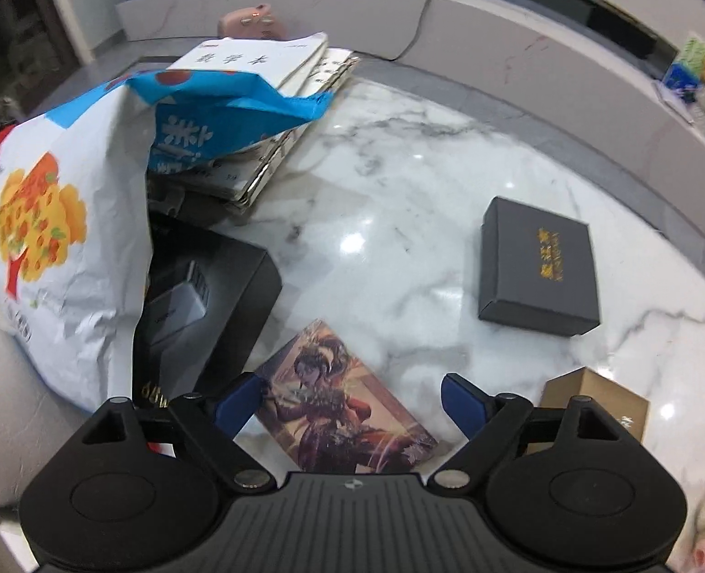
What's the distance to the spot at 231,212 from the camera position? No need to be exact.
Around 22 centimetres.
What's the camera's distance to the black box at 213,312? No need to be exact.
Around 15 centimetres.
Order the spot at 247,303 and the marble counter at 397,221 by distance to the camera: which is closest?
The spot at 247,303.
Camera-to-spot at 538,378 range? No need to be exact.
Around 18 centimetres.
Depth estimate for the spot at 226,26, please. No need to be exact.
Around 82 centimetres.
What distance separates the spot at 538,490 from the camera? No need to be exact.
Around 5 centimetres.
Can you tell if the spot at 376,153 is more than 40 centimetres away from the camera?
Nope.
